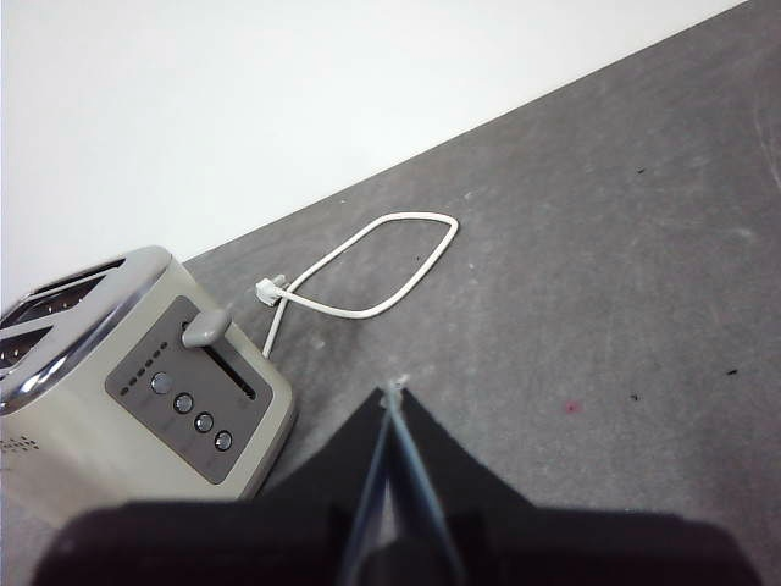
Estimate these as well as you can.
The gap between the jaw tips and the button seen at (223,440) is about eleven inches.
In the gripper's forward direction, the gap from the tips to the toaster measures seven inches.
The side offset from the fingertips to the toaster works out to six inches to the left.
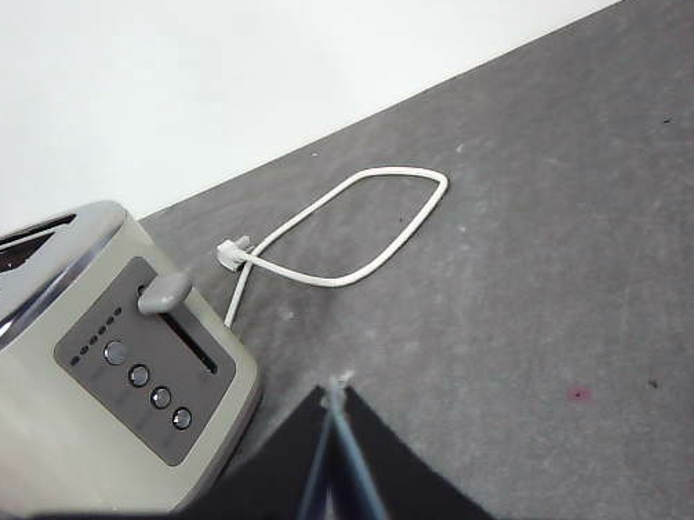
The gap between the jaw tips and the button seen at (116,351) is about ten inches.
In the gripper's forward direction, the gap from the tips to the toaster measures seven inches.
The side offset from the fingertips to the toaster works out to six inches to the left.
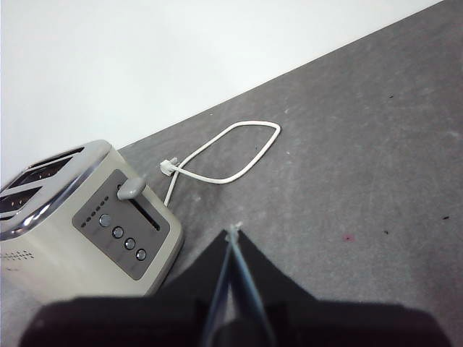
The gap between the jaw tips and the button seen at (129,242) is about eleven inches.
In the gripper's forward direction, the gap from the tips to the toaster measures seven inches.
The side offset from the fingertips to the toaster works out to six inches to the left.
